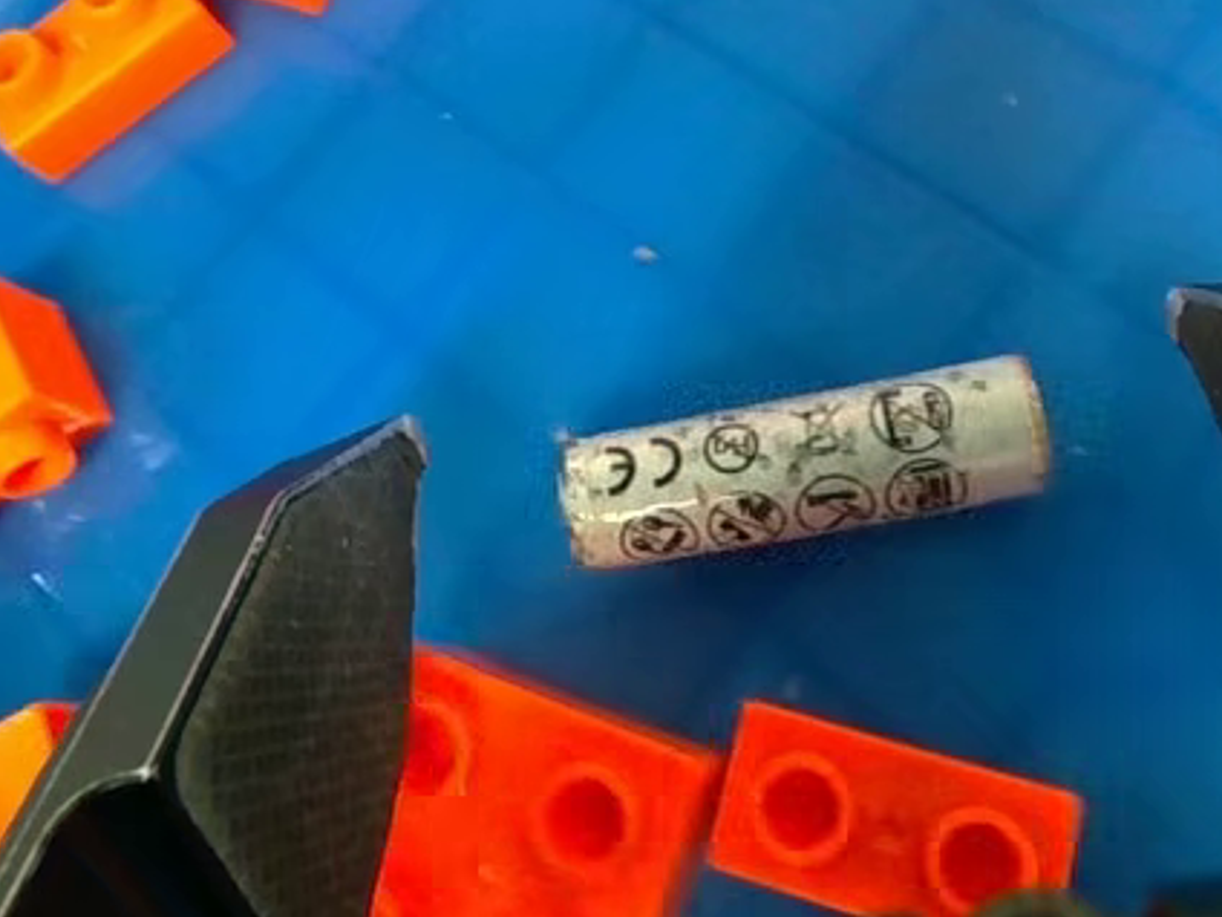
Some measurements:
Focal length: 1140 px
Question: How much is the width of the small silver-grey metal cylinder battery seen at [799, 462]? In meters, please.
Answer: 0.014

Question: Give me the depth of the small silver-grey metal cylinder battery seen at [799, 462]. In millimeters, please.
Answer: 113

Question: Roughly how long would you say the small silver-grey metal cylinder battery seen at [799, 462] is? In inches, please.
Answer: 1.9

